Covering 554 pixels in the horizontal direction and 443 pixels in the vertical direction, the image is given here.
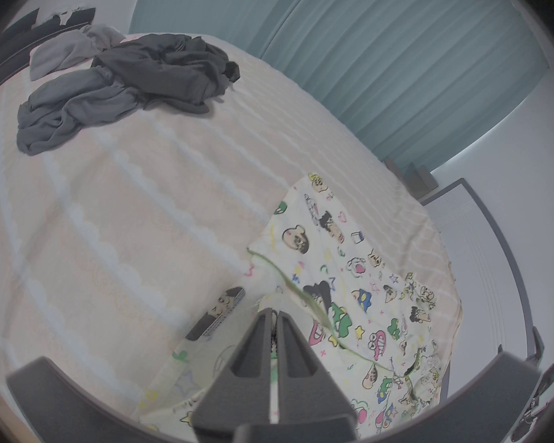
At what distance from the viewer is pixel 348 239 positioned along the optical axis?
301mm

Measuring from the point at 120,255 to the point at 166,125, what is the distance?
0.653 feet

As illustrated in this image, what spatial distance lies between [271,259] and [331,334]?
0.398ft

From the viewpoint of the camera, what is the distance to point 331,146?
20.70 inches

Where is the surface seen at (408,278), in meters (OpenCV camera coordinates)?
(0.370, 0.158, 0.377)

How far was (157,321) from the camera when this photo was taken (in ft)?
0.344

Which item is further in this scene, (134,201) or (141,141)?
(141,141)

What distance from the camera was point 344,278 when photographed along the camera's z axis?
0.795 feet

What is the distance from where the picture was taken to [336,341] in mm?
173

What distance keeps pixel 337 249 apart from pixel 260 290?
16.3cm

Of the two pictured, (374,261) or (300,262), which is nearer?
(300,262)

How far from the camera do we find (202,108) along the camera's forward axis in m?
0.237

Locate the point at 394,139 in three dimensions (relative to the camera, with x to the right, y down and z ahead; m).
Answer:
(0.987, -0.695, 1.135)

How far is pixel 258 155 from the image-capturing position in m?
0.276

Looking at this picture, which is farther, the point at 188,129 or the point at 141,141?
the point at 188,129

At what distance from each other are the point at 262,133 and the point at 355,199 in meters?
0.282

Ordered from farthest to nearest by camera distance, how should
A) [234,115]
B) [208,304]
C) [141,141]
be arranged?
1. [234,115]
2. [141,141]
3. [208,304]

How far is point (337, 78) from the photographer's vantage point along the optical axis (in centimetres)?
95.1

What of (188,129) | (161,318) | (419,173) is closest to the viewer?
(161,318)

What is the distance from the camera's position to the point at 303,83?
104.5cm

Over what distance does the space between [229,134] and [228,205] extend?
0.150 meters

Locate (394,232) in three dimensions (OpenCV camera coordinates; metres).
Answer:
(0.392, 0.033, 0.484)

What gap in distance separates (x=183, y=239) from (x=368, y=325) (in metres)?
0.289
